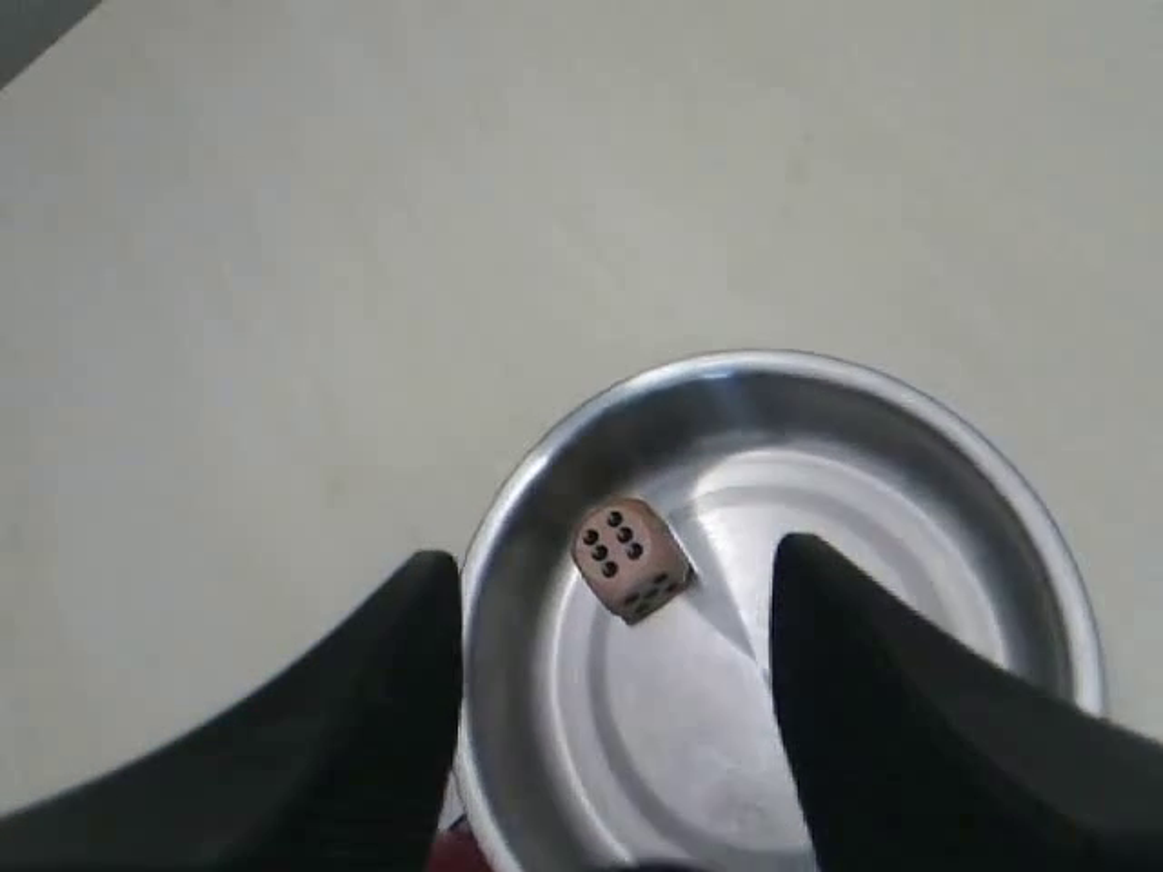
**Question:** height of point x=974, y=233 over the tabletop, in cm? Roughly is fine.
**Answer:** 0 cm

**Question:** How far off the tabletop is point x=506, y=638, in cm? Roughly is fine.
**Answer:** 2 cm

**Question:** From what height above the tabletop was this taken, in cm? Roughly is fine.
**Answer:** 30 cm

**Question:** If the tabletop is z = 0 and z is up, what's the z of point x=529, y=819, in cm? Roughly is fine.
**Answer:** 3 cm

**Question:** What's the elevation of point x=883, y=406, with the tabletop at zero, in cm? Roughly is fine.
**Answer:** 4 cm

